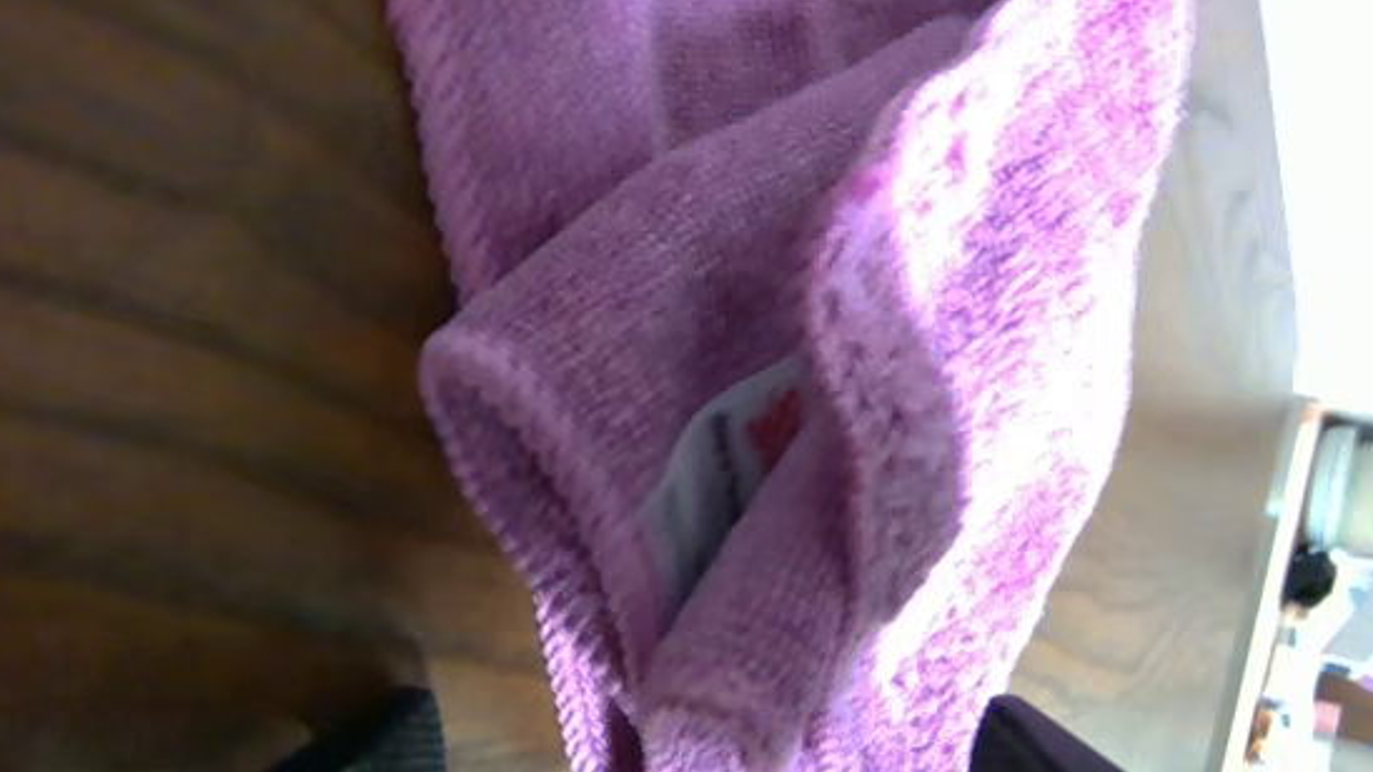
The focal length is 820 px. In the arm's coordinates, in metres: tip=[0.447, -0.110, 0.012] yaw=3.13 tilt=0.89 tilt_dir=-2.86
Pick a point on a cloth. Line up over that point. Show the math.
Cloth: pixel (795, 191)
Going straight down, the gripper lands at: (690, 730)
Offset right in the image ≈ 0.020 m
Offset up in the image ≈ 0.061 m
Image right, in the arm's axes = (cos(yaw), sin(yaw)) = (cos(3.13), sin(3.13)) = (-1.000, 0.012)
Image up, in the arm's axes = (-sin(yaw), cos(yaw)) = (-0.012, -1.000)
Move = offset right × image right + offset up × image up = 0.020 × (-1.000, 0.012) + 0.061 × (-0.012, -1.000) = (-0.021, -0.061) m
Goal = tip + move = (0.447, -0.110) + (-0.021, -0.061) = (0.426, -0.171) m
Distance to move = √((-0.021)² + (-0.061)²) = 0.065 m
Lined up to begin with (within 0.02 m)? 0.065 ≥ 0.02, so no
